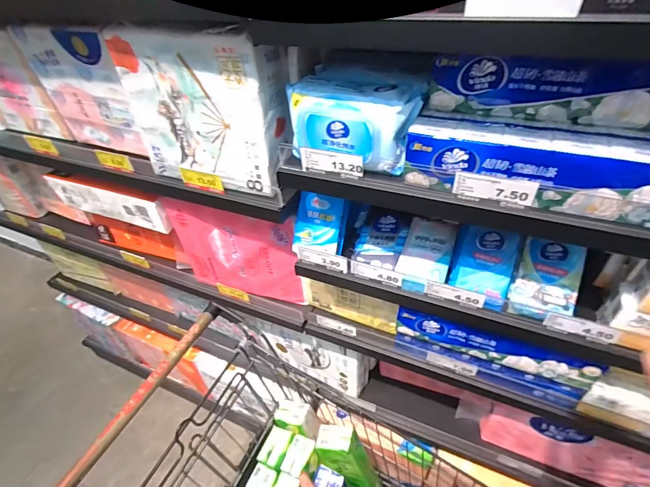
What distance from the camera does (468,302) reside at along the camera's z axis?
56.7 centimetres

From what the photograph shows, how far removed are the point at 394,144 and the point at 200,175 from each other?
1.175 ft

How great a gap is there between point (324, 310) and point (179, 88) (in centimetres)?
52.7

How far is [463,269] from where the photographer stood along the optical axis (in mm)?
583

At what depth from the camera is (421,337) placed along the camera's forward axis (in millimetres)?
681

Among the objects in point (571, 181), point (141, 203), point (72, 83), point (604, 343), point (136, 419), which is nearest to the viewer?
point (571, 181)

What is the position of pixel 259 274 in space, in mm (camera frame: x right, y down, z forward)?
(-150, 72, 827)

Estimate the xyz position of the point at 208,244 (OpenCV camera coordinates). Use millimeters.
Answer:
(-263, 3, 812)

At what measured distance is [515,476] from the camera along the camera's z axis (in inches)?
33.46

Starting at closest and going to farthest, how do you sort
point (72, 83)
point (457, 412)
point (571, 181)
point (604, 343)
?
point (571, 181), point (604, 343), point (72, 83), point (457, 412)

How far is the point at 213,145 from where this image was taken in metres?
0.60

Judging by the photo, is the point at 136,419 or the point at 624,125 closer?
the point at 624,125

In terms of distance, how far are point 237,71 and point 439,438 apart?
942 mm

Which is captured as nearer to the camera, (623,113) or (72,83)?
(623,113)

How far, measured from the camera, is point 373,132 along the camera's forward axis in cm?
46.4

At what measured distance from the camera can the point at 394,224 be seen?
656 millimetres

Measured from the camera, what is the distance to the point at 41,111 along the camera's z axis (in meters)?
0.84

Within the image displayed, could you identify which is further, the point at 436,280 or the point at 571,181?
the point at 436,280

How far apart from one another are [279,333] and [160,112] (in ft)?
2.09

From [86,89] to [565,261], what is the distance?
2.926 feet

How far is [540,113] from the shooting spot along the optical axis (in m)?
0.43

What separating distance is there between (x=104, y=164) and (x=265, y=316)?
0.48 m

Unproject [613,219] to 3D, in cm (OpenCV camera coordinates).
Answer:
(32.2, -2.7, 40.0)
